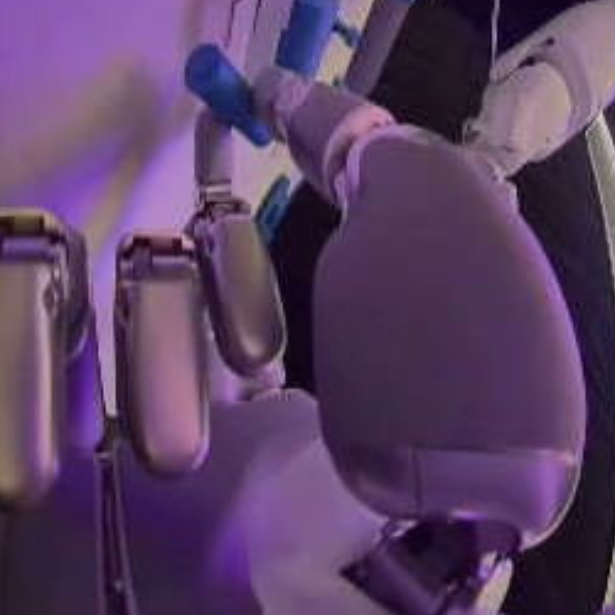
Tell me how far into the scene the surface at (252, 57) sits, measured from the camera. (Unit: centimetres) Around 13.2 centimetres.
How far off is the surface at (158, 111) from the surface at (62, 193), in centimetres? Around 4.6 centimetres.
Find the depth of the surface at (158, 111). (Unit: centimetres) Around 11.1 centimetres.
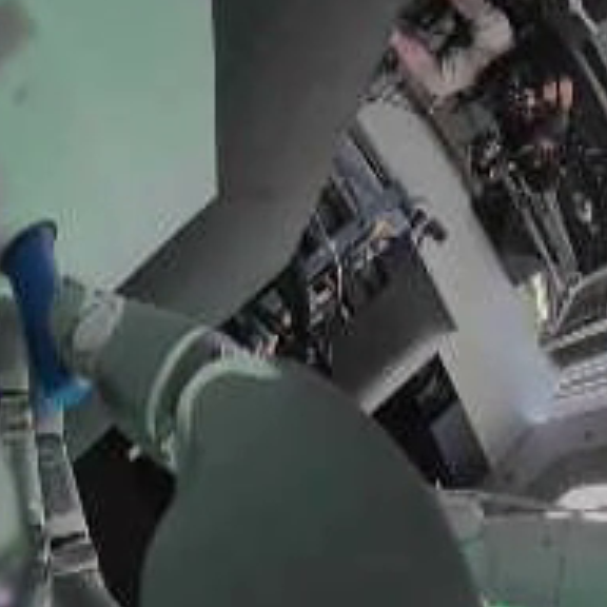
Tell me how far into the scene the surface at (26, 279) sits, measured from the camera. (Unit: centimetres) Around 10.7 centimetres.
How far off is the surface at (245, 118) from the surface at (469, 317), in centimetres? Around 349.7 centimetres.
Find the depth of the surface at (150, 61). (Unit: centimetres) Around 12.1 centimetres.
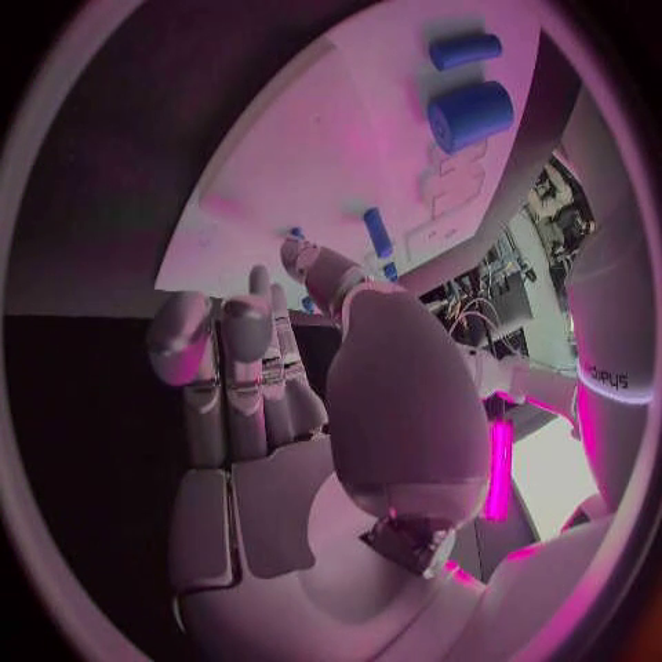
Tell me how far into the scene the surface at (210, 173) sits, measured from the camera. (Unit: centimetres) Around 8.7 centimetres.
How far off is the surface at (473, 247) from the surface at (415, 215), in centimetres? Around 36.8 centimetres.
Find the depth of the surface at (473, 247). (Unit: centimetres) Around 40.4 centimetres.
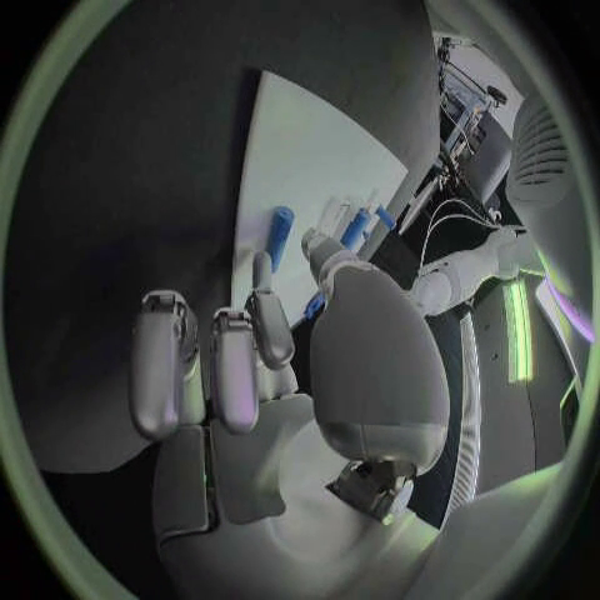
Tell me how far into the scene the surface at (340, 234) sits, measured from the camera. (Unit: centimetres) Around 22.2 centimetres.
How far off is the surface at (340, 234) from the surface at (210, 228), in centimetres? Around 17.5 centimetres.
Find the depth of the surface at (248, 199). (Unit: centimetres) Around 9.9 centimetres.
